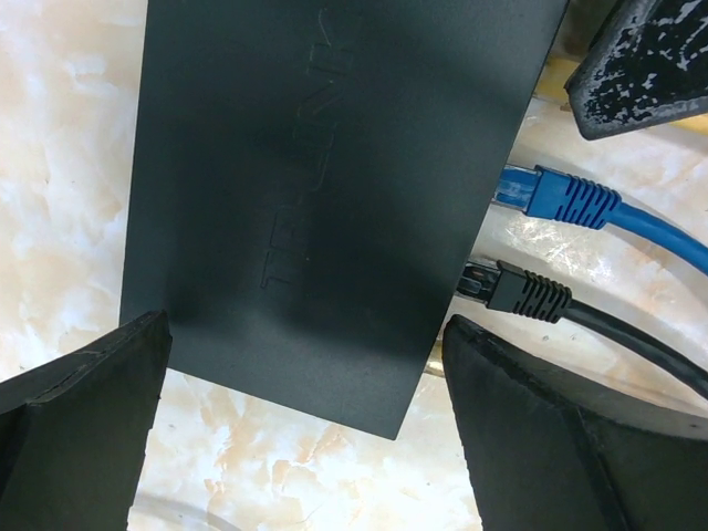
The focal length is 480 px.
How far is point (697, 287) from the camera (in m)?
0.14
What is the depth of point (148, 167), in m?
0.14
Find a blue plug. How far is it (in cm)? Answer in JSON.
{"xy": [560, 197], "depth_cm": 12.7}
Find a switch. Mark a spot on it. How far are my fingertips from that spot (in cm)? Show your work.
Where the fingertips would meet: at (301, 327), depth ≈ 14.9 cm
Switch: at (299, 198), depth ≈ 13.3 cm
Forward = object depth − fingertip depth = 13.3 − 14.9 = -1.6 cm
Right of the fingertips ≈ -0.1 cm
Down from the fingertips ≈ -3.8 cm
Straight-line distance = √(forward² + right² + down²) = √((-1.6)² + (-0.1)² + (-3.8)²) = 4.1 cm
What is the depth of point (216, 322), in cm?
15.2
